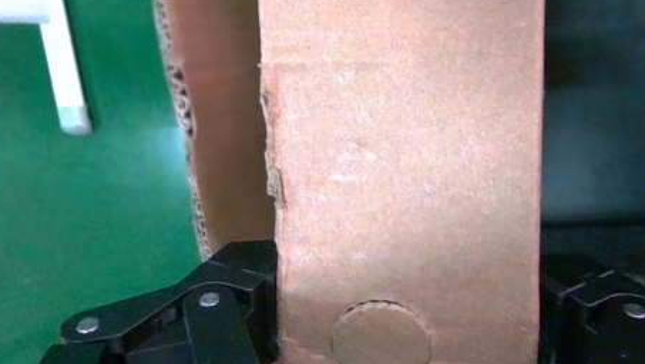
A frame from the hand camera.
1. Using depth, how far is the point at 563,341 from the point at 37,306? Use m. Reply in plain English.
Roughly 1.70 meters in a straight line.
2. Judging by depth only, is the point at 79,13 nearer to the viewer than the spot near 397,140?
No
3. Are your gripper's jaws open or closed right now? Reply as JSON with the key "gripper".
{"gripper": "open"}
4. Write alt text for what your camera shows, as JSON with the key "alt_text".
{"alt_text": "Brown cardboard with a torn edge and a round cut-out outline, between the black fingers of a robot gripper, with a green surface to the left."}
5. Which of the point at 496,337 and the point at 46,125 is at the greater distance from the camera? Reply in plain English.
The point at 46,125 is the more distant one.
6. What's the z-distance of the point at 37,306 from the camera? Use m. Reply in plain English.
About 1.61 meters.
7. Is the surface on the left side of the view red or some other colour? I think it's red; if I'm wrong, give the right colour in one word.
Green
